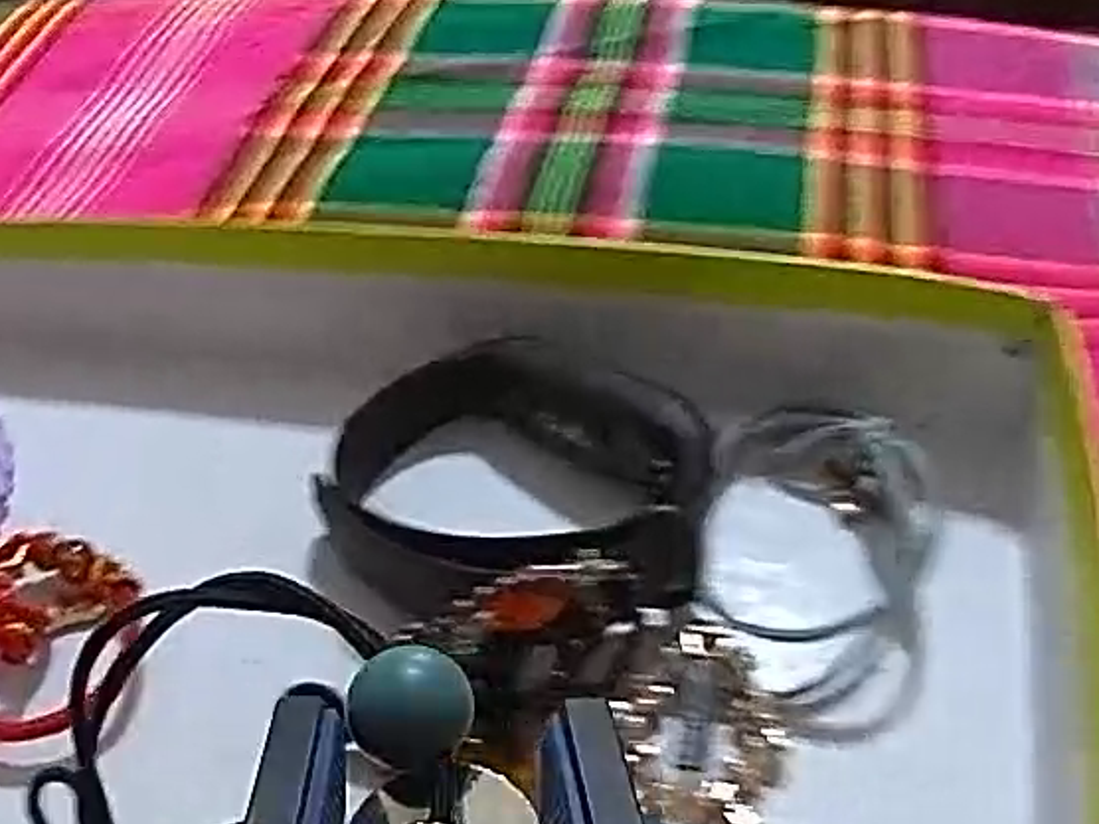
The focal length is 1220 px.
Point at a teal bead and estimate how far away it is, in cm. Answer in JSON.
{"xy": [412, 698], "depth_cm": 12.3}
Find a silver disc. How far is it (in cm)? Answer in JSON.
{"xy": [499, 815], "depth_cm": 12.5}
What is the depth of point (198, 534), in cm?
21.5
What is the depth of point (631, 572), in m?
0.173
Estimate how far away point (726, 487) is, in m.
0.206
